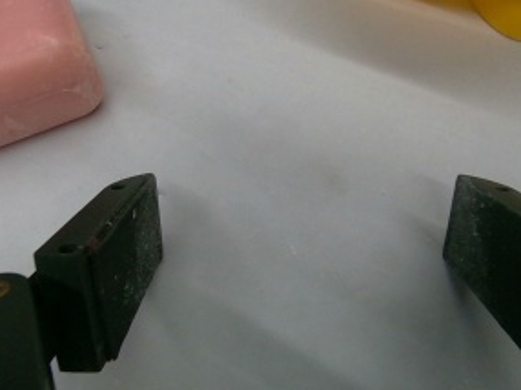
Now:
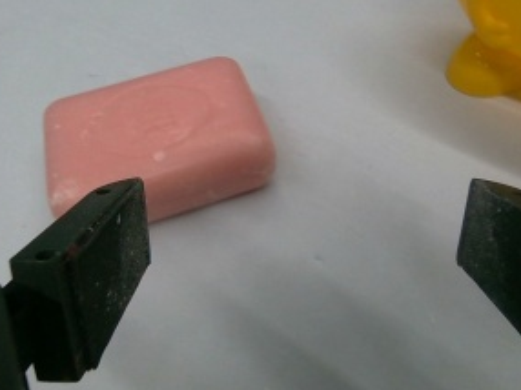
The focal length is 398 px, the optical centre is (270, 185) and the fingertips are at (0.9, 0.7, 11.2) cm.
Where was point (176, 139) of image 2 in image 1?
out of view
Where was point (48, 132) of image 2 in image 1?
out of view
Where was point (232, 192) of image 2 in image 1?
[47, 119]
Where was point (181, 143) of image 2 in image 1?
out of view
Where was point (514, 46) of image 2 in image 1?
out of view
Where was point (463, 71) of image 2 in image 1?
out of view
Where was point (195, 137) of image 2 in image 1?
out of view
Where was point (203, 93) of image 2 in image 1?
out of view
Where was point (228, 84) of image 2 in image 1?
out of view
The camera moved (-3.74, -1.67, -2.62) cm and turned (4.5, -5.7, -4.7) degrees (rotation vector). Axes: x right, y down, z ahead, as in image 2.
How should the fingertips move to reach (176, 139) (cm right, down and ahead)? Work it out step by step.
Match in image 1: out of view, so can't triangulate
Estimated depth ≈ 13.3 cm
Right of the camera = (x - centre x) · depth / focal length = (176 - 270) · 13.3 / 398 = -3.1 cm
Down from the camera = (y - centre y) · depth / focal length = (139 - 185) · 13.3 / 398 = -1.5 cm
From the fingertips = (right, down, depth) - fingertips = (-3.1, -1.5, 13.3) - (0.9, 0.7, 11.2) = (-4.0, -2.2, 2.1) cm
Between the fingers? no
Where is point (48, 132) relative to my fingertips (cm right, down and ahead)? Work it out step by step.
Match in image 1: out of view, so can't triangulate
Estimated depth ≈ 13.9 cm
Right of the camera = (x - centre x) · depth / focal length = (48 - 270) · 13.9 / 398 = -7.8 cm
Down from the camera = (y - centre y) · depth / focal length = (132 - 185) · 13.9 / 398 = -1.9 cm
From the fingertips = (right, down, depth) - fingertips = (-7.8, -1.9, 13.9) - (0.9, 0.7, 11.2) = (-8.7, -2.6, 2.7) cm
Between the fingers? no
